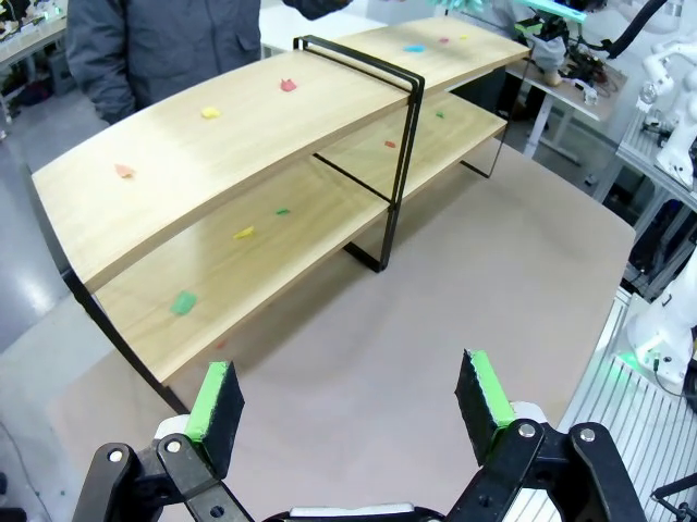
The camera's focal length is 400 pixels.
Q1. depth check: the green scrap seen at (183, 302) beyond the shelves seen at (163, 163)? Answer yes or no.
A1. yes

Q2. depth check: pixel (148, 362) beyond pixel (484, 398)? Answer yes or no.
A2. yes

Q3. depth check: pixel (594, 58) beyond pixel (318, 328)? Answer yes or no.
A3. yes

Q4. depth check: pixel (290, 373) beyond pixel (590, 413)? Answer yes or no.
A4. no

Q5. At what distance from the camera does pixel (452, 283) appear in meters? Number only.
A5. 0.691

